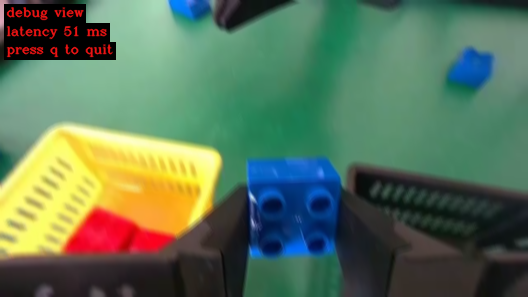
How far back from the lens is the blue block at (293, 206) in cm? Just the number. 8.8
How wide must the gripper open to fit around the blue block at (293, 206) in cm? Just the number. 3.0
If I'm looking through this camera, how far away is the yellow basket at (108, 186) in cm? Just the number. 20.1
